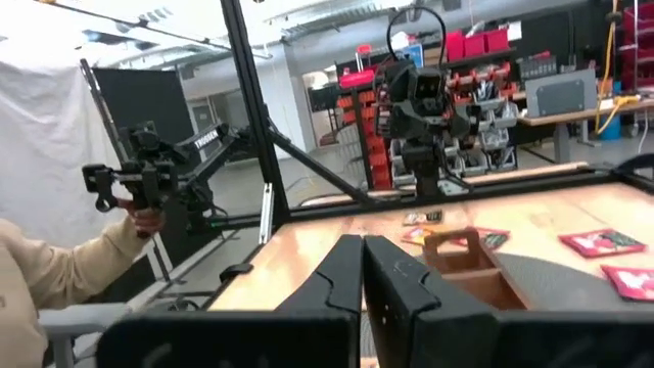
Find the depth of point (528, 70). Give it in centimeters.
309.6 centimeters

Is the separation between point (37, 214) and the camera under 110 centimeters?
No

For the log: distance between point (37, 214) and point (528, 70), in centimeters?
399.9 centimeters

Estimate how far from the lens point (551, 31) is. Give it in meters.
3.453 meters

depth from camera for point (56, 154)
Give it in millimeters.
2095 millimeters

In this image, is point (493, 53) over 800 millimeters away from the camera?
Yes

